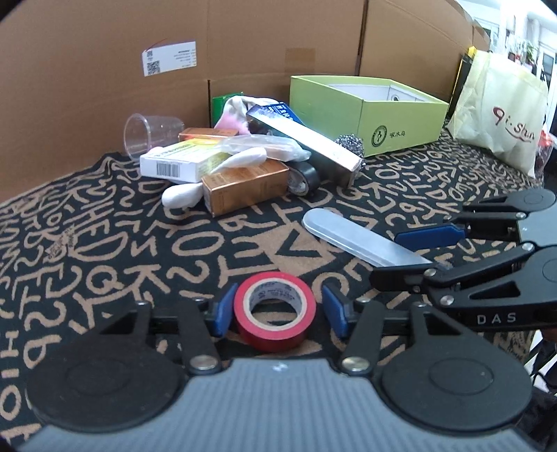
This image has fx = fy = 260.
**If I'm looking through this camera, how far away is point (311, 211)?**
~22.8 centimeters

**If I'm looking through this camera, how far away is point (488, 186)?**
~32.7 centimeters

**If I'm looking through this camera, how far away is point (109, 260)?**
~17.5 centimeters

